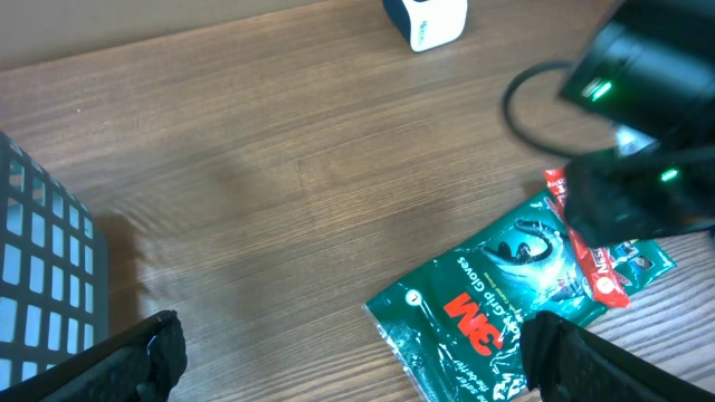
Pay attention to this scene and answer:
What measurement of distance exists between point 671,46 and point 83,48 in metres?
0.665

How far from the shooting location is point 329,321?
35.3cm

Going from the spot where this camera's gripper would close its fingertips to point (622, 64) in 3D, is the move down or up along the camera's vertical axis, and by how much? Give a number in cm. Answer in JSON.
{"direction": "up", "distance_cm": 9.5}

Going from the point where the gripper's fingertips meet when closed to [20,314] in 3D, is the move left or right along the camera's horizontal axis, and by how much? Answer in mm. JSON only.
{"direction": "left", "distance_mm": 217}

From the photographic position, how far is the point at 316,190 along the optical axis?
1.371 ft

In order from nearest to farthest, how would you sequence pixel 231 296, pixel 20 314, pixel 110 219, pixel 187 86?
pixel 20 314
pixel 231 296
pixel 110 219
pixel 187 86

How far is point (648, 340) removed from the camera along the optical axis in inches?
13.57

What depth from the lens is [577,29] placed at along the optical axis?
54.1cm

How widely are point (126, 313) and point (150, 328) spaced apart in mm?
340

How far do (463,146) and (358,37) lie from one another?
234 mm

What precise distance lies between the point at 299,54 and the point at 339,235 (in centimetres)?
28.4

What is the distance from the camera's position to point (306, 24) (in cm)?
54.7

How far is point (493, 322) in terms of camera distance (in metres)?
0.338

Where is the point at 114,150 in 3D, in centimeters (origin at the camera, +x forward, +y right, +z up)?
(44.4, -30.1, 6.4)

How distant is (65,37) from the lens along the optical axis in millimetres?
502

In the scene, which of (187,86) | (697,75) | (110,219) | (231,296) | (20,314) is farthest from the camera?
(187,86)

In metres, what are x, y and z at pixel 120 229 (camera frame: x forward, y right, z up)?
(0.397, -0.263, -0.030)

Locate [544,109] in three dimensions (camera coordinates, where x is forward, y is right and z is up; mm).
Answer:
(471, 244, 120)

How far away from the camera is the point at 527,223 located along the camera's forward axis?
38.3 centimetres

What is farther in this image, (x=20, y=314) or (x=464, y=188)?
(x=464, y=188)

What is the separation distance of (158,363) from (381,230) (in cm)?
32.0

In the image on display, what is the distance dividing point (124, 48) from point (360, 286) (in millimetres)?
488

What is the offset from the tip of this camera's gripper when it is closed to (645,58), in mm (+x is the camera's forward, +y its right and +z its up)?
(59, 124, 95)

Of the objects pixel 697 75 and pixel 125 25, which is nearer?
pixel 697 75

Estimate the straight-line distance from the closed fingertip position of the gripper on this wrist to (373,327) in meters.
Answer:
0.271

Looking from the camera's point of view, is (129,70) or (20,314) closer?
(20,314)

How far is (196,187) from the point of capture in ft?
1.379
